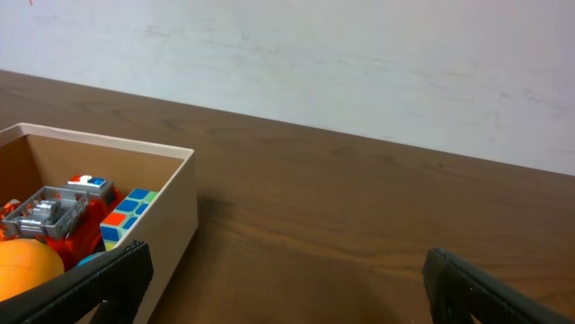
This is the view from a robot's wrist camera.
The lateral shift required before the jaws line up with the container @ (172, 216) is 10.1 centimeters left.
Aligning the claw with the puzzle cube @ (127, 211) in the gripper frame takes 14.5 centimeters left and 8.1 centimeters down.
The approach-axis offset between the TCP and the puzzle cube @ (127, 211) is 14.8 centimeters.
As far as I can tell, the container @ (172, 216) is 25.7 centimeters from the camera.
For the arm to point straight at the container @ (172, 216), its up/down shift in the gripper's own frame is 8.0 centimeters down.
